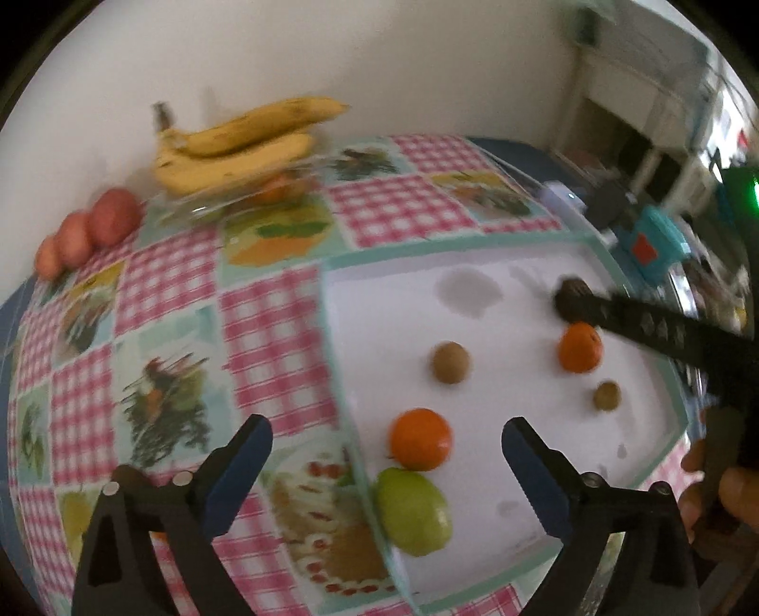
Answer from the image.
Scanning the image like a line of English text, which would you come to first, the small brown fruit near [606, 396] or the kiwi?
A. the kiwi B. the small brown fruit
Answer: A.
Suppose a pointer is wrongly resting on the kiwi instead of the small brown fruit near [606, 396]. To fix it, should it slide left or right in the picture?
A. left B. right
Answer: B.
